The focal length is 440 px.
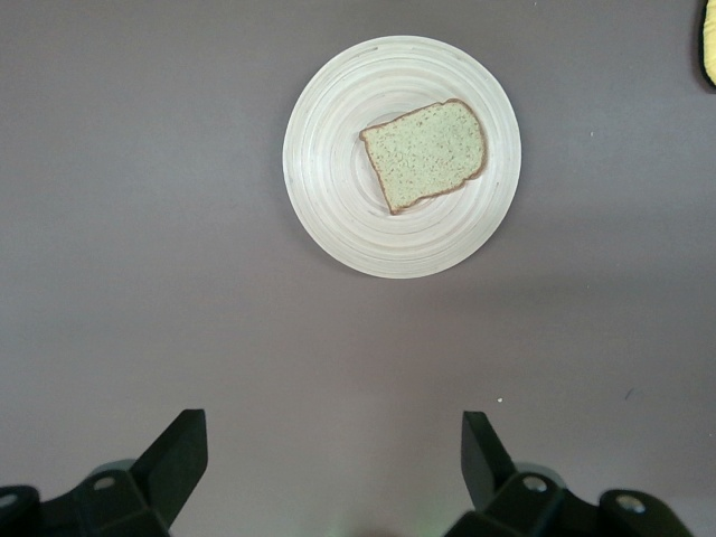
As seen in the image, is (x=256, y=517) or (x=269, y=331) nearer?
(x=269, y=331)

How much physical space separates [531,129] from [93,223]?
0.633 metres

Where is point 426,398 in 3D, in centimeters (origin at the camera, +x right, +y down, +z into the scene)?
(9.8, 18.9, 65.3)

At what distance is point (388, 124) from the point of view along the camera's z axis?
55.6 centimetres

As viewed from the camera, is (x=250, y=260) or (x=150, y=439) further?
(x=150, y=439)

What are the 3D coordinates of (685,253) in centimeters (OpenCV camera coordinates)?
(44.4, -2.7, 58.9)

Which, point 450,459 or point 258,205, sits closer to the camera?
point 258,205

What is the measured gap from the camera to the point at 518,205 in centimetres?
59.8

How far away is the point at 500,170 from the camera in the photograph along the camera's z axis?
1.805ft

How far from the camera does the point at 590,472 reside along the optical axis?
0.661m

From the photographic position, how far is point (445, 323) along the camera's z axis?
0.632 m

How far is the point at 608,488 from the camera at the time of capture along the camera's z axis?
2.179 ft

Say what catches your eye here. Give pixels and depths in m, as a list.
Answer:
- plate (336, 190): 0.590 m

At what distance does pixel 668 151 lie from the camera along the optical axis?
1.868 feet

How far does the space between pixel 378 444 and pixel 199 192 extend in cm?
46.2

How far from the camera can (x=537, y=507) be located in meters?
0.097

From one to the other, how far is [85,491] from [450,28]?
61.9 centimetres

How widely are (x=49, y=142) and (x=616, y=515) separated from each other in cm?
75.5
